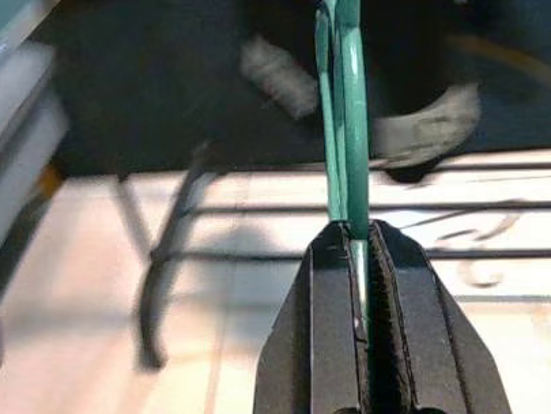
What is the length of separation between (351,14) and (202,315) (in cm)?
88.6

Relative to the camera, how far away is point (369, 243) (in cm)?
9.5

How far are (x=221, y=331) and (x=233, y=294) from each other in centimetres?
7.2

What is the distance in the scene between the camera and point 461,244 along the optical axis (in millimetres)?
961

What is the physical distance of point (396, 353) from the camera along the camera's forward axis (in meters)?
0.07

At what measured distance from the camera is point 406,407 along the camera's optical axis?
70mm

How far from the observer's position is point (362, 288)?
0.09 metres

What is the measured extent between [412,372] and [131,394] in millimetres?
877

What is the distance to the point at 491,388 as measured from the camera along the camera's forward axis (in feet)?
0.23

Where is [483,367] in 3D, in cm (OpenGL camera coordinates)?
(2.8, -2.1, -7.3)

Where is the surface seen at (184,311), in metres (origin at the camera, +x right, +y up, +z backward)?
(-0.152, -0.174, -0.960)

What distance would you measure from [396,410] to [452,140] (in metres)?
0.47

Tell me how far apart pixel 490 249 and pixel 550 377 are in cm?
23.8

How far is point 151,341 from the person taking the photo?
90.7 cm

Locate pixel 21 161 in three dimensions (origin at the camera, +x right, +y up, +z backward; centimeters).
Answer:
(-46.1, 8.5, -103.1)

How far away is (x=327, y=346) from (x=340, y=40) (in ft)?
0.19

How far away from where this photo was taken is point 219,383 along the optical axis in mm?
858

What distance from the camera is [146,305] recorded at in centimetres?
90.6
